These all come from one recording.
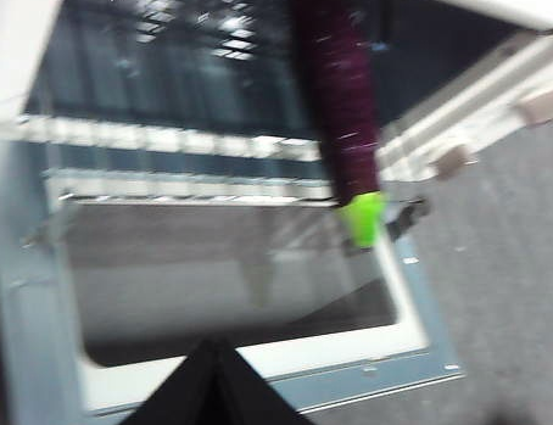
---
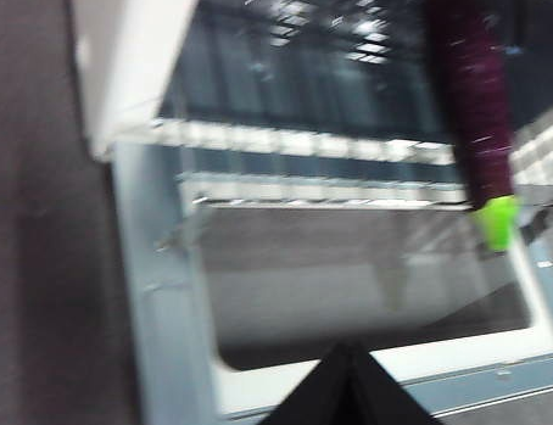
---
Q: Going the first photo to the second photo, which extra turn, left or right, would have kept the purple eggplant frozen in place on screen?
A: Right
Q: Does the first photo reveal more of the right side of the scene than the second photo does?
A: Yes
